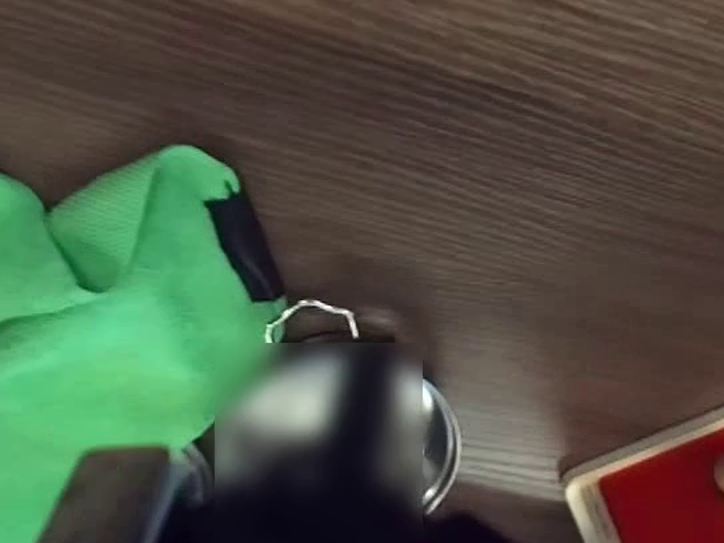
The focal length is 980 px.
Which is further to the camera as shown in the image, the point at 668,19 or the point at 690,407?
the point at 690,407

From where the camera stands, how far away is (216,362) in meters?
0.421

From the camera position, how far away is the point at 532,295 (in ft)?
1.370

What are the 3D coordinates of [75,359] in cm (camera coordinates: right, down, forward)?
(-11.3, 3.5, 41.5)

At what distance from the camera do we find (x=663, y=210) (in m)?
0.400

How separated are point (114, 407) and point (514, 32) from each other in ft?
0.741

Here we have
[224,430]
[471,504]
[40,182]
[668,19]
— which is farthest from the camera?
[471,504]

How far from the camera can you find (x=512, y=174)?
393 millimetres

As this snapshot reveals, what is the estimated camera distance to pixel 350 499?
0.109 meters

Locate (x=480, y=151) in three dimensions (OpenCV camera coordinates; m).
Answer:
(0.048, -0.048, 0.388)

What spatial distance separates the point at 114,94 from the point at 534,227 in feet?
0.558

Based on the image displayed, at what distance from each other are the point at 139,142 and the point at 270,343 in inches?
3.85

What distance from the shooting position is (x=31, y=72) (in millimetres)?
374

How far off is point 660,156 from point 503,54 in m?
0.079

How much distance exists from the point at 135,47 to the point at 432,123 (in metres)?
0.112

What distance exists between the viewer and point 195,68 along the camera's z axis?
37.3cm

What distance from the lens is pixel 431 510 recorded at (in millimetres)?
455

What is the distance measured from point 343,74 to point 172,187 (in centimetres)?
7.9

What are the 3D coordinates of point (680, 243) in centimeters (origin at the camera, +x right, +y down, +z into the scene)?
(13.7, -1.2, 40.7)

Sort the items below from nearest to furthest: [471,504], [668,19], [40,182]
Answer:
[668,19] → [40,182] → [471,504]

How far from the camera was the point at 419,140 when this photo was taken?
0.387 meters

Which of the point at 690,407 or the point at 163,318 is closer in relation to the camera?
the point at 163,318
